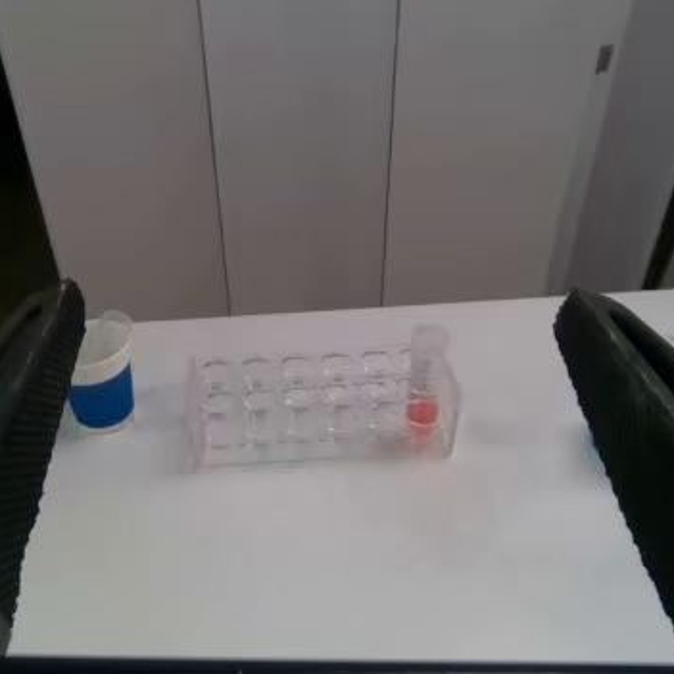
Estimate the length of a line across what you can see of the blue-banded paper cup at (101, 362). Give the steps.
Real size ≈ 11.4 cm
Edge pixels: (101, 315), (101, 433)
Size in the image = 433 - 315 = 118 px
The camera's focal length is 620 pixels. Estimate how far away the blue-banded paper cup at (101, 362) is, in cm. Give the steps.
Distance = focal length · real size / size in the image = 620 · 11.4 / 118 = 59.9 cm
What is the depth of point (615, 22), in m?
1.00
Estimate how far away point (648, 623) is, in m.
0.42
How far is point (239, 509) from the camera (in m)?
0.52
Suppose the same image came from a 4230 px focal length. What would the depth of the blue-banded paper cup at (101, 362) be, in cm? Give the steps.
Distance = focal length · real size / size in the image = 4230 · 11.4 / 118 = 408.7 cm
